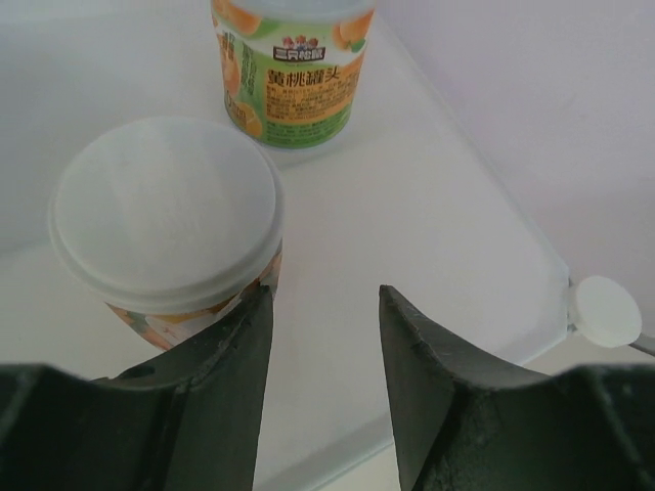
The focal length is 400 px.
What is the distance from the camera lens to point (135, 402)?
0.150ft

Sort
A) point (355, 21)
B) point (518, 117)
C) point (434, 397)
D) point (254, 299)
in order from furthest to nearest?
point (518, 117), point (355, 21), point (254, 299), point (434, 397)

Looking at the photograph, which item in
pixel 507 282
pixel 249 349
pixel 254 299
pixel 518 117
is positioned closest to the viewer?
pixel 249 349

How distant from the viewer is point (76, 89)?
21.5cm

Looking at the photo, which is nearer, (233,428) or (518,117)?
(233,428)

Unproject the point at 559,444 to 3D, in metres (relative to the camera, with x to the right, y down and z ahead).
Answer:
(0.022, 0.019, 0.039)

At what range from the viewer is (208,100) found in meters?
0.226

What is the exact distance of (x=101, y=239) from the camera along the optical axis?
10.7 cm

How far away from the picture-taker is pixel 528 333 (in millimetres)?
191

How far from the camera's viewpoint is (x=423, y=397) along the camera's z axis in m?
0.079

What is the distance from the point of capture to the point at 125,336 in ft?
0.539

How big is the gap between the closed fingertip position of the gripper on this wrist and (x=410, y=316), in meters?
0.046

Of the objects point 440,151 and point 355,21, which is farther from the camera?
point 440,151

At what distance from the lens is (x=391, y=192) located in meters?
0.217

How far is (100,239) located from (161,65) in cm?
16.6

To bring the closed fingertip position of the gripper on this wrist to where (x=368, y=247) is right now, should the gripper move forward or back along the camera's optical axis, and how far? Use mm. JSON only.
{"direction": "forward", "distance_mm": 51}

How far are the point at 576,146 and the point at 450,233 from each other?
25.0 centimetres

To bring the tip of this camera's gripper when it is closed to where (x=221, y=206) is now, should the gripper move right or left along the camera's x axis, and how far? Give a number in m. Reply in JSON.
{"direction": "left", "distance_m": 0.031}

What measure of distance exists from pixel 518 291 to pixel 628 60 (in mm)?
231

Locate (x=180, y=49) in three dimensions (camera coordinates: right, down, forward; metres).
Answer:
(-0.091, -0.119, 0.239)

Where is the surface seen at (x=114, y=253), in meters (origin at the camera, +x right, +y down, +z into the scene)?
(-0.058, 0.002, 0.107)

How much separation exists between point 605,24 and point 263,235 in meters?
0.317

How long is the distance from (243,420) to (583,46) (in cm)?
35.6

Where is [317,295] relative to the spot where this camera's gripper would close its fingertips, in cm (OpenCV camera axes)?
(-0.4, 0.4, 3.5)

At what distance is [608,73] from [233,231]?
34.1cm

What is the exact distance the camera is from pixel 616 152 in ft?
1.190

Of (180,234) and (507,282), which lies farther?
(507,282)
